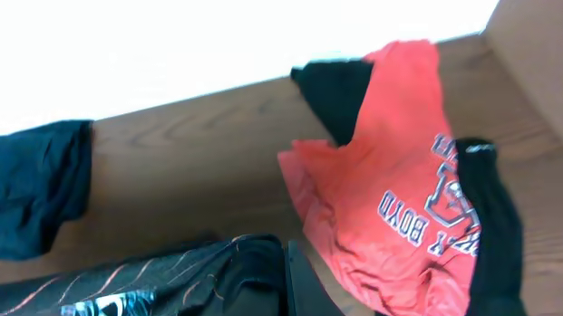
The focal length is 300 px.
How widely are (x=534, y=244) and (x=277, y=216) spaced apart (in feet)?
1.40

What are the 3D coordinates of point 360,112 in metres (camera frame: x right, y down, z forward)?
(0.166, -0.095, 0.619)

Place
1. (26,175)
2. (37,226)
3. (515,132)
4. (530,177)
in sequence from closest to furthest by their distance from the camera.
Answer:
(530,177) → (515,132) → (37,226) → (26,175)

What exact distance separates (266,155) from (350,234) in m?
0.24

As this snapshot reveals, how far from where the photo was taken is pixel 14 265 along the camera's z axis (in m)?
0.61

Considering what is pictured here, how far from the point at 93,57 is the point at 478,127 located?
80.7 centimetres

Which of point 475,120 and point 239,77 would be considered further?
point 239,77

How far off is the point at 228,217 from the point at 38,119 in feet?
1.94

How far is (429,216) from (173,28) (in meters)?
0.60

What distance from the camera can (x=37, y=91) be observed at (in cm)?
67.5

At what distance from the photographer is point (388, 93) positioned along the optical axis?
2.003 feet

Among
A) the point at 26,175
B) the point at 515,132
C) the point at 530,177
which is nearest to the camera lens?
the point at 530,177

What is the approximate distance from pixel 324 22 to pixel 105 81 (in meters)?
0.51

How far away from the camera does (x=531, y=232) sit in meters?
0.48

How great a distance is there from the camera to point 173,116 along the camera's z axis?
74.1cm

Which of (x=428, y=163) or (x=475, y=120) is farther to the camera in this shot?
(x=475, y=120)

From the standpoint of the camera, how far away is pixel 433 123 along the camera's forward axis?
0.58m

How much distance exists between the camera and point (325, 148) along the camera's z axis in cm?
60.4

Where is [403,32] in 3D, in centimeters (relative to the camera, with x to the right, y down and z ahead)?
(27.7, -28.5, 66.2)

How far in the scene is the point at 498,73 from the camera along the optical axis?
0.64 m

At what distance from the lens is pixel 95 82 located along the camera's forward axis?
0.67m

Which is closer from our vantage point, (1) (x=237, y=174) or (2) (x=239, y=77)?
(1) (x=237, y=174)

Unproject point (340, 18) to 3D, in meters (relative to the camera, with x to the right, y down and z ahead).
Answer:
(0.123, -0.292, 0.612)
